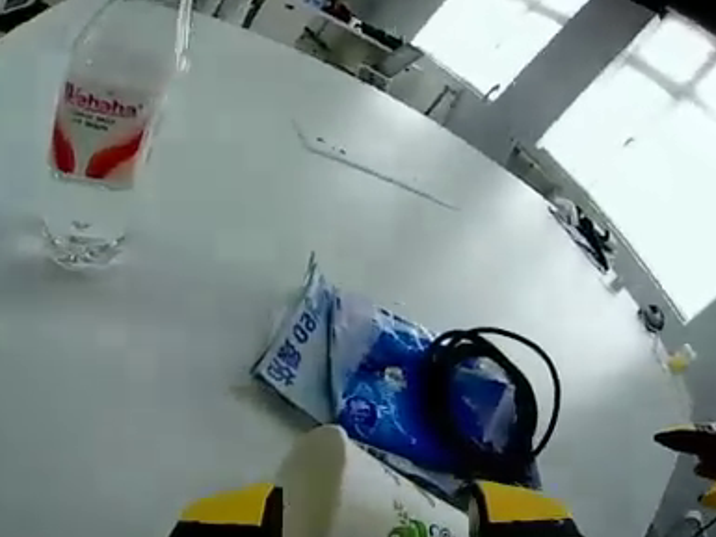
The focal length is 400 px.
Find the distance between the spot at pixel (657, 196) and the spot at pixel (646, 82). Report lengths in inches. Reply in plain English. They're about 36.4 inches apart.
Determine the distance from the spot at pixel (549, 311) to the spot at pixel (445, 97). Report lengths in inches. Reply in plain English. Roughly 121.0 inches in a straight line.
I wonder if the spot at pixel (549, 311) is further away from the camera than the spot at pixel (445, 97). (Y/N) N
